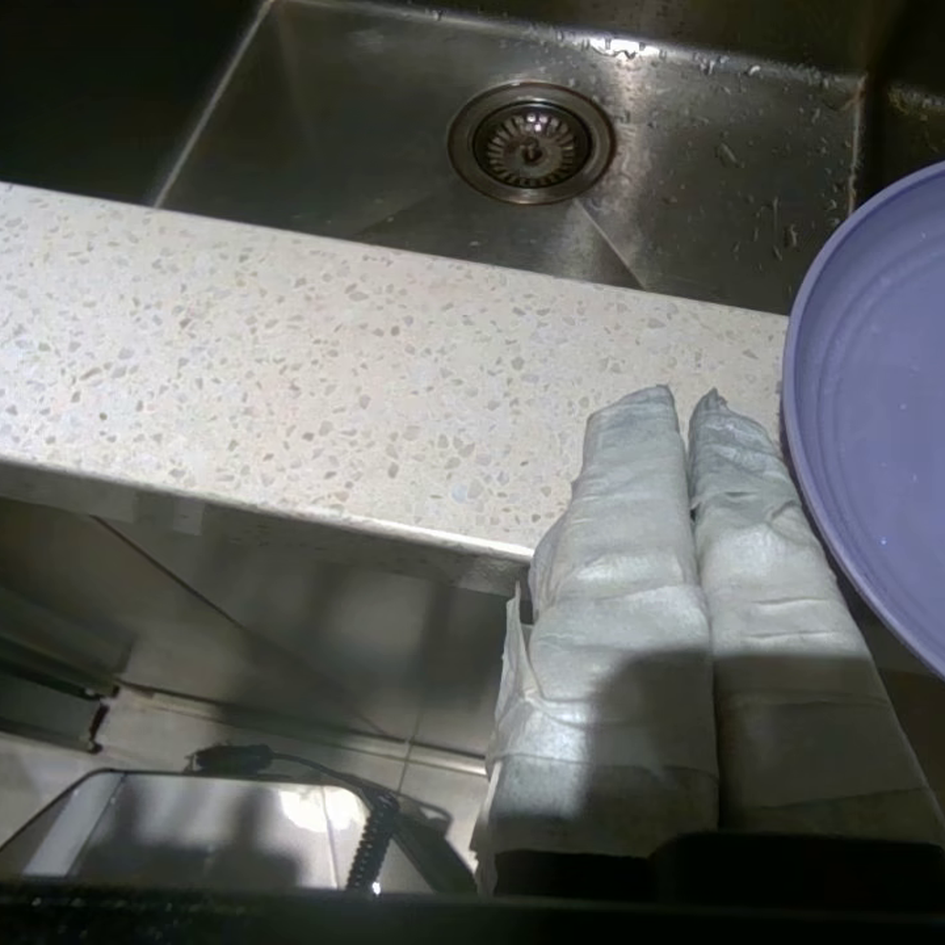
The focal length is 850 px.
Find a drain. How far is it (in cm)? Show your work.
Position in the image: (532, 133)
Edges: (449, 143), (610, 143)
Size in the image = 610 - 449 = 161 px
Physical size: about 11.4 cm
Depth = focal length * physical size / size in the image = 850 * 11.4 / 161 = 60.2 cm
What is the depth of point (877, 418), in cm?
25.2
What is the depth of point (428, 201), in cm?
57.4
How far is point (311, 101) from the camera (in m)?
0.60
